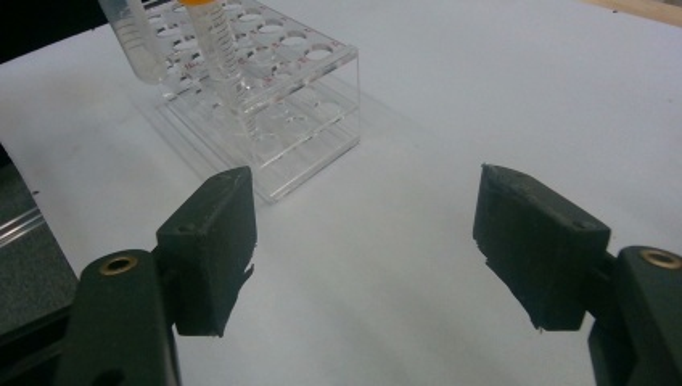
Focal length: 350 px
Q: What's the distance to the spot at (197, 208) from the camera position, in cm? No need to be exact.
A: 8 centimeters
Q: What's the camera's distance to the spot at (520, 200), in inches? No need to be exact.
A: 3 inches
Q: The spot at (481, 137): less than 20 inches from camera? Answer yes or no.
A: Yes
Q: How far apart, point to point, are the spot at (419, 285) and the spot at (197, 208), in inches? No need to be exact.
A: 5 inches
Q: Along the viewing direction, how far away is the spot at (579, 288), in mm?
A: 71 millimeters
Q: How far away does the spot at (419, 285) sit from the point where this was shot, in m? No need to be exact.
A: 0.18 meters
